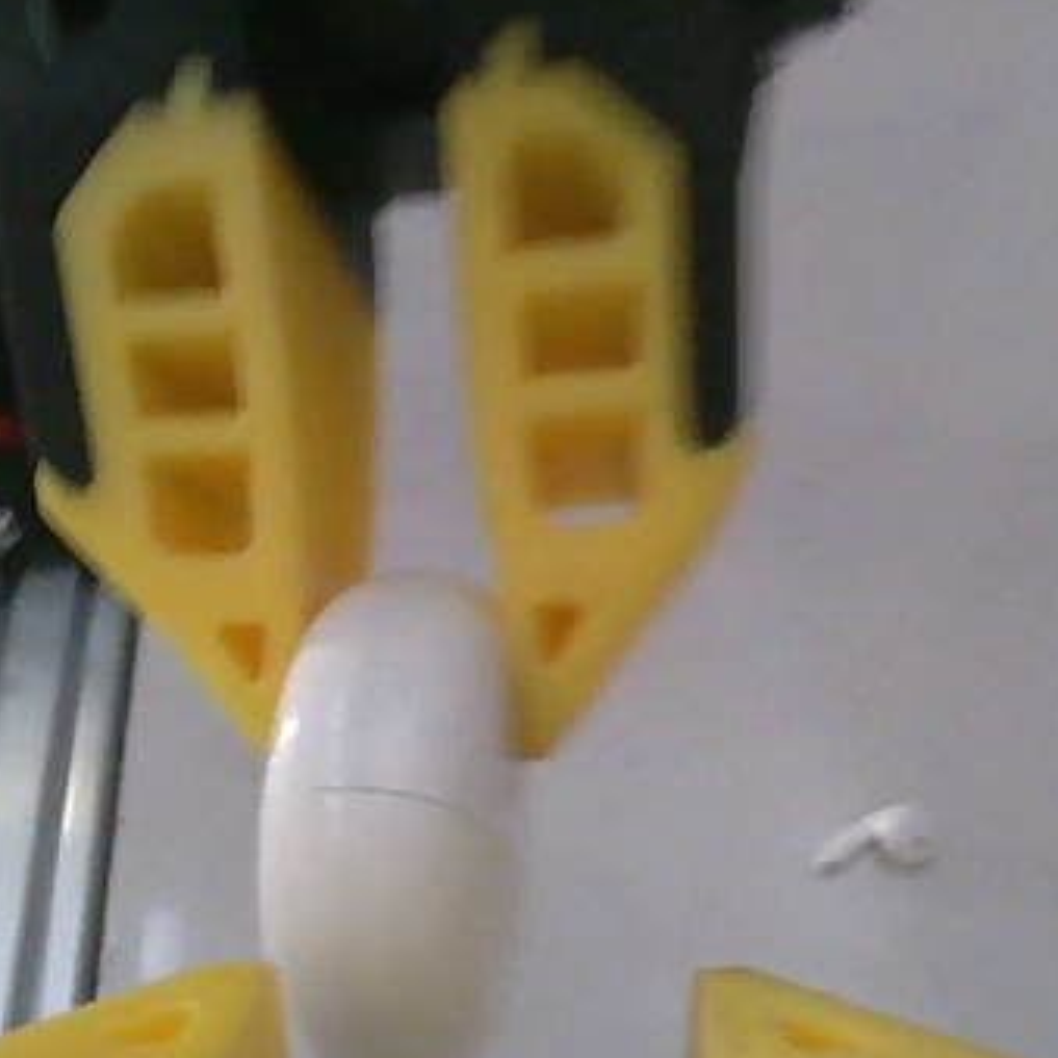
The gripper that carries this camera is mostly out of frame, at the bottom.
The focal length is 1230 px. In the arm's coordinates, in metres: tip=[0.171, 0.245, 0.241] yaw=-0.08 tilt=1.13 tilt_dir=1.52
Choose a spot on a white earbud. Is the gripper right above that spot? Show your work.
White earbud: pixel (872, 841)
Where the gripper would land: (491, 1050)
Gap right in the picture ≈ 0.093 m
Gap up in the picture ≈ 0.126 m
Picture right, in the arm's axes = (cos(yaw), sin(yaw)) = (cos(-0.08), sin(-0.08)) = (0.997, -0.080)
Picture up, in the arm's axes = (-sin(yaw), cos(yaw)) = (0.080, 0.997)
Move = gap right · picture right + gap up · picture up = 0.093 · (0.997, -0.080) + 0.126 · (0.080, 0.997) = (0.103, 0.118) m
New position = tip + move = (0.171, 0.245) + (0.103, 0.118) = (0.274, 0.363) m
Length of the move = √(0.103² + 0.118²) = 0.157 m
Lined up (within 0.02 m)? 0.157 ≥ 0.02, so no
